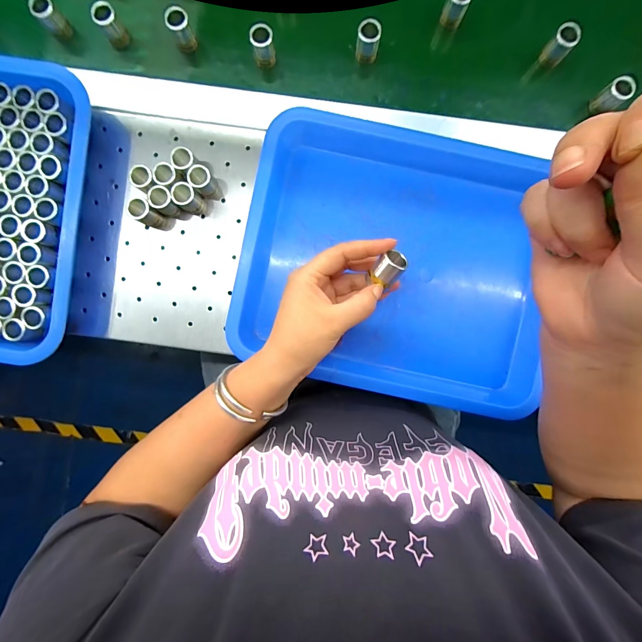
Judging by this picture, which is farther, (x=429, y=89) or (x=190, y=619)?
(x=429, y=89)

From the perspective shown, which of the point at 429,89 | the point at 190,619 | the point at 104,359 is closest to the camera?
the point at 190,619

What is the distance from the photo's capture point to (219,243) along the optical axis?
0.350m

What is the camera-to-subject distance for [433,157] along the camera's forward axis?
0.994ft

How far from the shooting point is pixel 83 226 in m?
0.348

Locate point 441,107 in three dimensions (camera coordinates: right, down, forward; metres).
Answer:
(0.133, -0.234, 0.351)

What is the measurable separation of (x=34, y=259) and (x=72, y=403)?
3.056ft

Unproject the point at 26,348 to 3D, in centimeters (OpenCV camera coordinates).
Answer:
(-30.2, 2.8, 32.7)

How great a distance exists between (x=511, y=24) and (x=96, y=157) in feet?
1.611

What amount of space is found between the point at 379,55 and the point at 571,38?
7.57 inches

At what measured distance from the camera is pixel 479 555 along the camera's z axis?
0.185 m

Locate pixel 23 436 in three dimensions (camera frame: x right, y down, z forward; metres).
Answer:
(-1.032, 0.401, 1.107)

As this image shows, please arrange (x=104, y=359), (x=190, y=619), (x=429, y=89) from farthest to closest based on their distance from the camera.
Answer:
(x=104, y=359), (x=429, y=89), (x=190, y=619)

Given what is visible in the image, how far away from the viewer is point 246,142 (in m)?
0.348

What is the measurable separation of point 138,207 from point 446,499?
370mm

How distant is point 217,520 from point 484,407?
26.7 centimetres

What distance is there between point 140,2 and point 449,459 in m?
0.554

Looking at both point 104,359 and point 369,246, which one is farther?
point 104,359

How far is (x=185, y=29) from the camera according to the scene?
0.331 metres

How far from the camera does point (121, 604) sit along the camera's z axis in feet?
0.549

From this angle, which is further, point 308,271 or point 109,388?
point 109,388

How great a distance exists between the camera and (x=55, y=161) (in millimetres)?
316

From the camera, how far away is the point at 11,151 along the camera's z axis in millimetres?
315
